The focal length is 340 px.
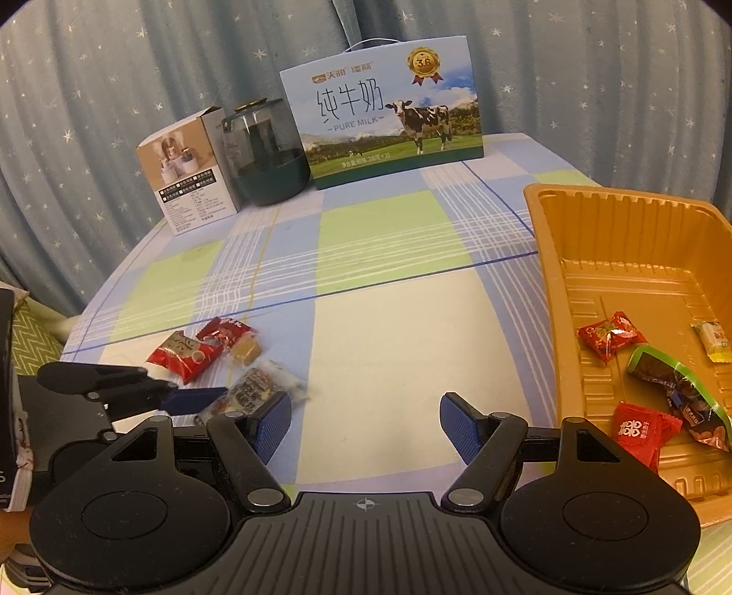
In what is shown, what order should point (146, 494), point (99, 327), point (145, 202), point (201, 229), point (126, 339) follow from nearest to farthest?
point (146, 494), point (126, 339), point (99, 327), point (201, 229), point (145, 202)

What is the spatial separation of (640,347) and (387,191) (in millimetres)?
373

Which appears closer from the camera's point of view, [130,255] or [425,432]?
[425,432]

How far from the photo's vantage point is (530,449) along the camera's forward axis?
80 mm

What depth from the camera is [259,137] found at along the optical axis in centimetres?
44.1

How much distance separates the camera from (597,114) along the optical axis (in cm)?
55.6

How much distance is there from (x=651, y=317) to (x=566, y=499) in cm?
24.6

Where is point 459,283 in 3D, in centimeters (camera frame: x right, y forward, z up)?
(8.0, 28.4, 2.8)

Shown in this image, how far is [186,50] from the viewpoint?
1.549 feet

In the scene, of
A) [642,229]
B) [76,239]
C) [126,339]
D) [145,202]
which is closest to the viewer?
[642,229]

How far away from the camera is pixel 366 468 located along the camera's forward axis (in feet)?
0.617

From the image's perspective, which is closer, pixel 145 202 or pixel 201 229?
pixel 201 229

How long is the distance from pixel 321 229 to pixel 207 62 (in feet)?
1.679

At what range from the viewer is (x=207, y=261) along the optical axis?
1.386ft

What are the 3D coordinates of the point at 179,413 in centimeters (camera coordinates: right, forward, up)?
(-12.5, 20.0, -6.5)

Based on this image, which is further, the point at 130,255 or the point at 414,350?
the point at 130,255

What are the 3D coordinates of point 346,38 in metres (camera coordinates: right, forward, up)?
(-0.034, 0.462, 0.497)

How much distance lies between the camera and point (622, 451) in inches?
2.42

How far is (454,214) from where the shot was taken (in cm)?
36.3

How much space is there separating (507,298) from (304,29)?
567 millimetres

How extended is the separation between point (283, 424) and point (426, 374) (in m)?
0.129

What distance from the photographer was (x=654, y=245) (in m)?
0.227

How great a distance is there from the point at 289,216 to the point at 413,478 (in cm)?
38.9
